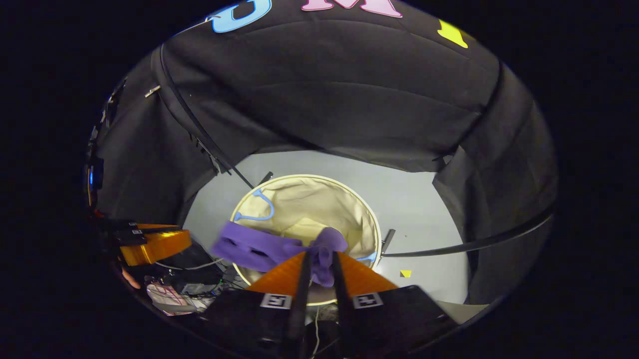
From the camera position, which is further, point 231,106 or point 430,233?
point 430,233

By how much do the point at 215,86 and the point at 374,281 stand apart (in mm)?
960

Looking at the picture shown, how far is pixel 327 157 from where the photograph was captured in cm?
105.5

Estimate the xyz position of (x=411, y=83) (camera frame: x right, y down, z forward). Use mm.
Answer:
(379, -477, 460)

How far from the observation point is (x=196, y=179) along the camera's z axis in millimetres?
929

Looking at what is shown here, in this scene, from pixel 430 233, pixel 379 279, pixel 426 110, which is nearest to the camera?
pixel 379 279

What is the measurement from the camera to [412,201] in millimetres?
898

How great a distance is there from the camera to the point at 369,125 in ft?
2.492

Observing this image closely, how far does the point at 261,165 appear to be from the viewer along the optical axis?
3.573ft

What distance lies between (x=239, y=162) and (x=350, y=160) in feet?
2.702

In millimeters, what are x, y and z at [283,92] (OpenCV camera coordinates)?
(-171, -476, 613)

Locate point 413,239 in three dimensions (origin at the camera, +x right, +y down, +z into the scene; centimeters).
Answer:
(55.4, 38.3, 79.5)

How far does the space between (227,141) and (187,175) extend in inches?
17.13

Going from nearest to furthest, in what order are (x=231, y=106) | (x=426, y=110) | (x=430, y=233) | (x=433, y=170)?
(x=426, y=110)
(x=231, y=106)
(x=430, y=233)
(x=433, y=170)

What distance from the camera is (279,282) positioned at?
3.65 inches

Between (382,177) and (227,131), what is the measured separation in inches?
40.73

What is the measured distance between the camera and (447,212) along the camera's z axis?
838 millimetres

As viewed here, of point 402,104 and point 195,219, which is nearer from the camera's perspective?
point 402,104

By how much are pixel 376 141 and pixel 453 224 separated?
84.0cm

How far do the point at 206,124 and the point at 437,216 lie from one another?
1614 mm

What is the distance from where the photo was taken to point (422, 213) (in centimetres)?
85.9

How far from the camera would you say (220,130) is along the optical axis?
0.804 metres

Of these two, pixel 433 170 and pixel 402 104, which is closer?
pixel 402 104
